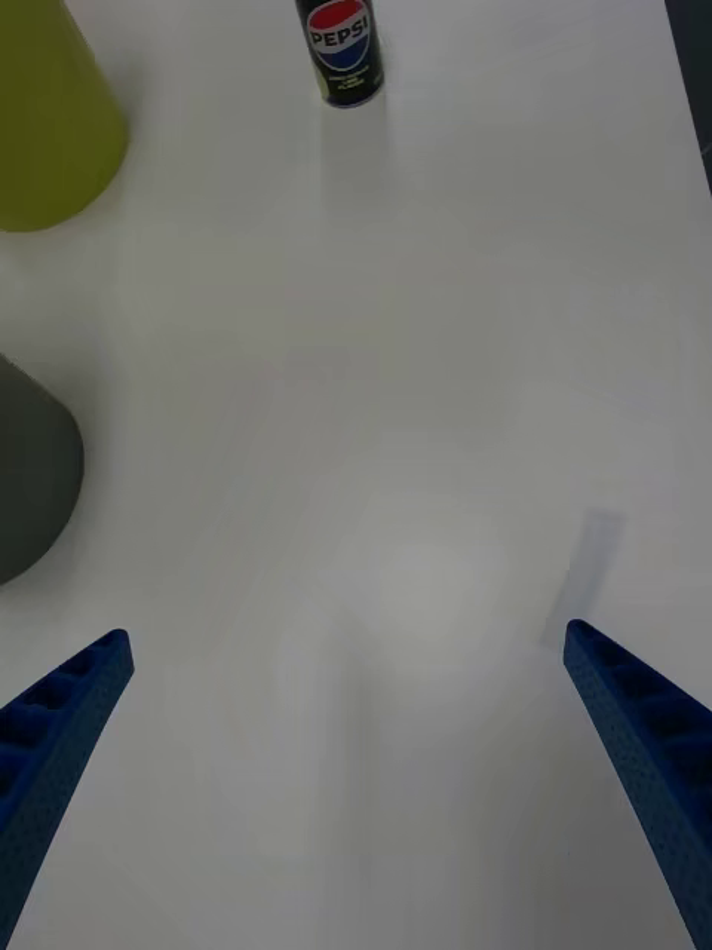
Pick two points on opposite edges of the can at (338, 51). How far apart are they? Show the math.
Physical size ≈ 5.1 cm
Opposite edges: (311, 56), (378, 44)
Apparent size = √((378 - 311)² + (56 - 44)²) = 68 px
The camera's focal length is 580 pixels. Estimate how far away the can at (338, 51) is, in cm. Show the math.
Distance from the camera = focal length · physical size / apparent size = 580 · 5.1 / 68 = 43.5 cm
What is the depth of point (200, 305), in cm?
44.0
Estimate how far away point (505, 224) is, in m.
0.406
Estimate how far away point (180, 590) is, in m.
0.376
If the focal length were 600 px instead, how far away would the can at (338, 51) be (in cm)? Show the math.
Distance from the camera = focal length · physical size / apparent size = 600 · 5.1 / 68 = 45.0 cm
